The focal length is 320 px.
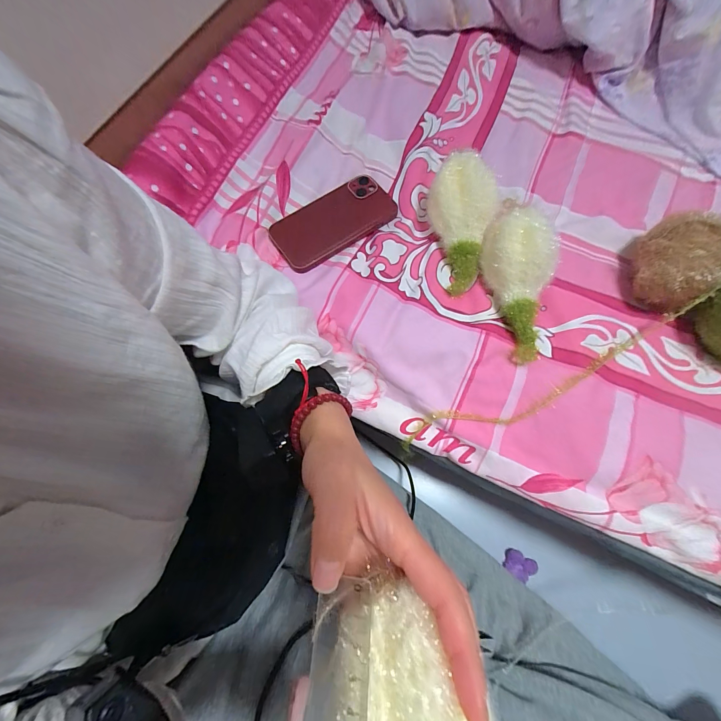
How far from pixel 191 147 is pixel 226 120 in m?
0.064

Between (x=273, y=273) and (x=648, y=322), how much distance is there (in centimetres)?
39.9

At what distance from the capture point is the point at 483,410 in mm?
321

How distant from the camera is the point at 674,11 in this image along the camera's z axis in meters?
0.386

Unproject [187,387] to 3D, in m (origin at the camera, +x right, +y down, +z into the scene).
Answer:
(-0.132, 0.021, 0.240)

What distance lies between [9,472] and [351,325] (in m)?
0.262

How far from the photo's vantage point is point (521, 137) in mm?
422

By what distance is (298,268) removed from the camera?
35.4 centimetres

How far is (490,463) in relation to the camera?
318 mm

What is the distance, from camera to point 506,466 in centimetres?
31.6

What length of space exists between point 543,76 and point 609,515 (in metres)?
0.581

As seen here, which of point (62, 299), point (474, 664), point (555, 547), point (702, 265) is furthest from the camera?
point (555, 547)

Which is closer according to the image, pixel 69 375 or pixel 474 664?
pixel 474 664

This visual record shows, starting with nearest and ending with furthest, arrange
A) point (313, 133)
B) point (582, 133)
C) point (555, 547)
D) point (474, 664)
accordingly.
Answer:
1. point (474, 664)
2. point (313, 133)
3. point (582, 133)
4. point (555, 547)

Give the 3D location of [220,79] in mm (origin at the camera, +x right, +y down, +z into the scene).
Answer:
(-170, -341, 384)

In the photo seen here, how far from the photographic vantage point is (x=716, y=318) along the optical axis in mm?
301

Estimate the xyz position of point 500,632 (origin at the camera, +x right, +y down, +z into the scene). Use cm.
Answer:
(16.8, 32.6, 37.9)

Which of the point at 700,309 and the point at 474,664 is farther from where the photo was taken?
the point at 700,309

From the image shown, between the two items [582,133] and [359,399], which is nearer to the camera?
[359,399]

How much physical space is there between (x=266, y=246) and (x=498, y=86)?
403 millimetres

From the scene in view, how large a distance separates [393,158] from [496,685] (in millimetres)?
605

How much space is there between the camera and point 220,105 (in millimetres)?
377

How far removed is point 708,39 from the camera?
386 millimetres
